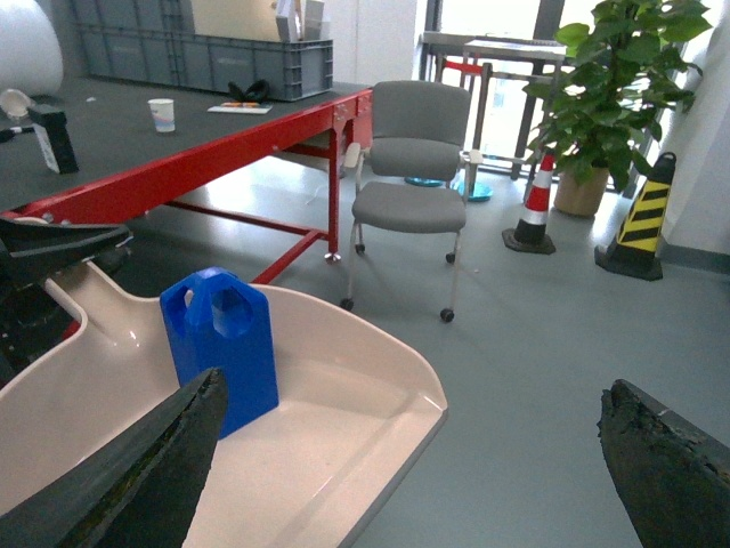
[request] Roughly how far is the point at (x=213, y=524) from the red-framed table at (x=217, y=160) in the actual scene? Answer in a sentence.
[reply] As the crow flies, the point at (x=213, y=524) to the red-framed table at (x=217, y=160) is 1.258 m.
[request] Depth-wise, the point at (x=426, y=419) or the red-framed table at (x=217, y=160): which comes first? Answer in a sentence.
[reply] Weighing the point at (x=426, y=419) against the red-framed table at (x=217, y=160) for camera distance, the nearer is the point at (x=426, y=419).
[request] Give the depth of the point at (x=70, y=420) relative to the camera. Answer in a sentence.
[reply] The range from the camera to the point at (x=70, y=420) is 0.240 m.
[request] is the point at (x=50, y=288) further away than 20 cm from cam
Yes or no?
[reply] Yes.
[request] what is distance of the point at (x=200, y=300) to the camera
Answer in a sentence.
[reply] The point at (x=200, y=300) has a depth from the camera of 0.238 m.
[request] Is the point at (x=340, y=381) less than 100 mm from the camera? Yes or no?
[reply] No.
